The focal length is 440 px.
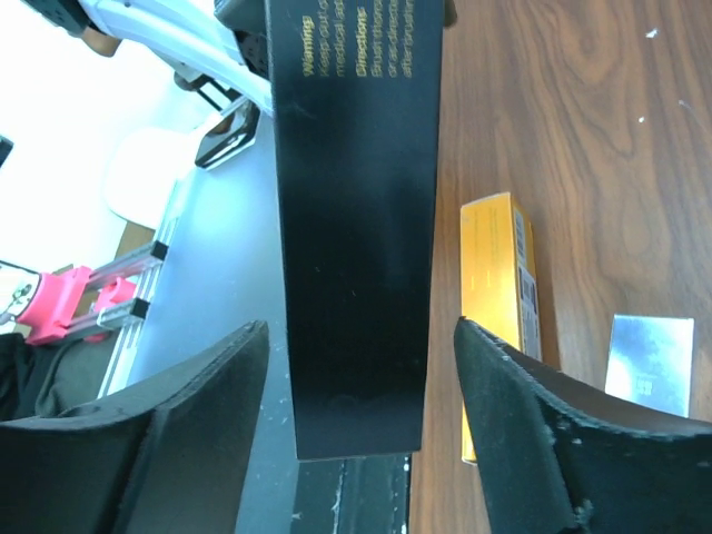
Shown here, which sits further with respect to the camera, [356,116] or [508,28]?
[508,28]

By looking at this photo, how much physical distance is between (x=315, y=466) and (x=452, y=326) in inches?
6.67

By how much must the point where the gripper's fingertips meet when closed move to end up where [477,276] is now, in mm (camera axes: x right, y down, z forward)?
(80, -16, 156)

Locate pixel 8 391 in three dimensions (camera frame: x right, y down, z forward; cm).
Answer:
(-70.0, 23.0, 84.8)

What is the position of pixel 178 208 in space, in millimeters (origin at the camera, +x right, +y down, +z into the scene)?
(-358, -125, 837)

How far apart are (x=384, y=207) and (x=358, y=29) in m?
0.040

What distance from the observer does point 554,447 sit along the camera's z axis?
0.070 meters

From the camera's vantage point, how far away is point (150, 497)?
68 mm

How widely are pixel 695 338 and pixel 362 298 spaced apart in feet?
0.792

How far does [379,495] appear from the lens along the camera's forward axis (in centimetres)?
33.3

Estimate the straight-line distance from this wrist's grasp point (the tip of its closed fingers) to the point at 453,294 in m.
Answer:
0.235

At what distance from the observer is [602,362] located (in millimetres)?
279

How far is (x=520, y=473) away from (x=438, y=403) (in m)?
0.260

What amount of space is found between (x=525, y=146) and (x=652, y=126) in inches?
3.81

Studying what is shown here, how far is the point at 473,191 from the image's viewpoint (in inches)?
15.89

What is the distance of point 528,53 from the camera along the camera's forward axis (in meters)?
0.432

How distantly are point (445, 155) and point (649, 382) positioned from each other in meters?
0.292

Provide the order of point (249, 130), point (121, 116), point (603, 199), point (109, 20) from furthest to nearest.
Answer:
point (121, 116) > point (249, 130) > point (109, 20) > point (603, 199)

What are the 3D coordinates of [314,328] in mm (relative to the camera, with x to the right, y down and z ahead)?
(-13, 15, 116)

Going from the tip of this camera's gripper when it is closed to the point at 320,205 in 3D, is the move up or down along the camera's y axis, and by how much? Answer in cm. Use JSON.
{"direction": "up", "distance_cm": 3.4}

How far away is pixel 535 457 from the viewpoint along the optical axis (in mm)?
78

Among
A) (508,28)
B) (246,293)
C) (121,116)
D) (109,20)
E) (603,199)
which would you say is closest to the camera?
(603,199)

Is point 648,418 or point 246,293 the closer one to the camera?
point 648,418

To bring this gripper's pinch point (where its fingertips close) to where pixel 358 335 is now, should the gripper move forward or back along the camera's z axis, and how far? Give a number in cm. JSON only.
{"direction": "back", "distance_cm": 3.1}

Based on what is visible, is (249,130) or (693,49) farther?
(249,130)

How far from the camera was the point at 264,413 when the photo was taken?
0.443 meters

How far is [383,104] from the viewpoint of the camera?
0.327 ft
